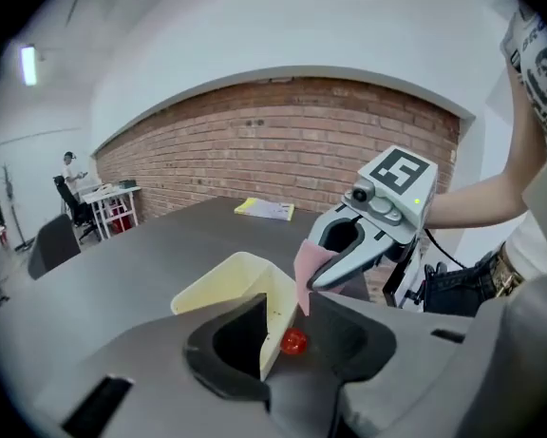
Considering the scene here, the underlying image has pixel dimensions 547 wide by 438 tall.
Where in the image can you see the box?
(276,314)

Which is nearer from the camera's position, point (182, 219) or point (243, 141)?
point (182, 219)

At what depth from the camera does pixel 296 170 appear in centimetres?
72.9

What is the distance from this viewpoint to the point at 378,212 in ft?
0.43

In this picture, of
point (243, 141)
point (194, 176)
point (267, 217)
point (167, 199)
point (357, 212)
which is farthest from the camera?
point (167, 199)

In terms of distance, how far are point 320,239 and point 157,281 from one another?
351mm

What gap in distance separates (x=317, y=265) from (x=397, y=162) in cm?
14.9

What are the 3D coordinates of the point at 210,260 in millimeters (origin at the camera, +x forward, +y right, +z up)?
(349, -164, -107)

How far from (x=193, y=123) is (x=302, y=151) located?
2.596ft

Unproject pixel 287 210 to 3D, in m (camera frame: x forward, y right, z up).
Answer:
(0.709, 0.068, 0.043)

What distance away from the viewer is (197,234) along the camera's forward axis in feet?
1.54

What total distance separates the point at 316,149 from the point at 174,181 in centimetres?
112.8

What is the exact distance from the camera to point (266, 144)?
73.5cm

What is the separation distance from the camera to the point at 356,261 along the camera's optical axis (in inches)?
5.02

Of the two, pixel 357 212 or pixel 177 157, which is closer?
pixel 357 212

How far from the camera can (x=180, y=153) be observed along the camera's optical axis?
0.95 m

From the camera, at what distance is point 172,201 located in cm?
116.4

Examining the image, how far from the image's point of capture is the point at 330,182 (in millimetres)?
688
